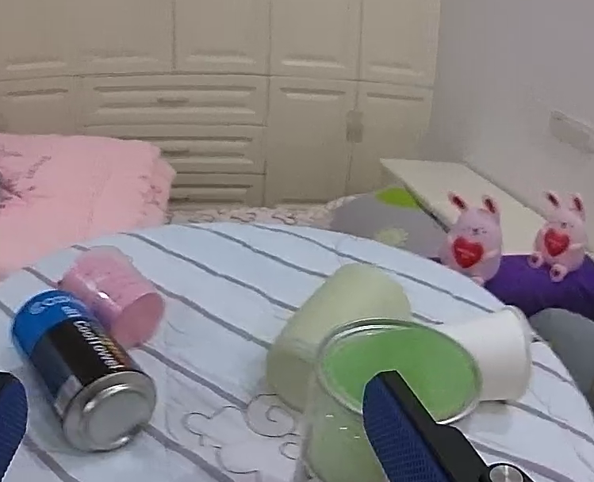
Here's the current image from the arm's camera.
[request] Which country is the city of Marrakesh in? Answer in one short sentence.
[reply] Marrakesh is in Morocco.
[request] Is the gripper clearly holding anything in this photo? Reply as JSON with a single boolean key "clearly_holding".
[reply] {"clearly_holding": false}
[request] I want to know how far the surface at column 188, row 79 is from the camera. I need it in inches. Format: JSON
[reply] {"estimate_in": 75}
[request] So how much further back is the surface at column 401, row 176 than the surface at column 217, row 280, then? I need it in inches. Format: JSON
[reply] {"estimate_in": 48}
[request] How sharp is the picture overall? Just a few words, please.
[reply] Somewhat soft and slightly blurry
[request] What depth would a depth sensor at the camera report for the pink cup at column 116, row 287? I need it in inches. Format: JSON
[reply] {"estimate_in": 14}
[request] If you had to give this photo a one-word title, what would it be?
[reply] Tabletop
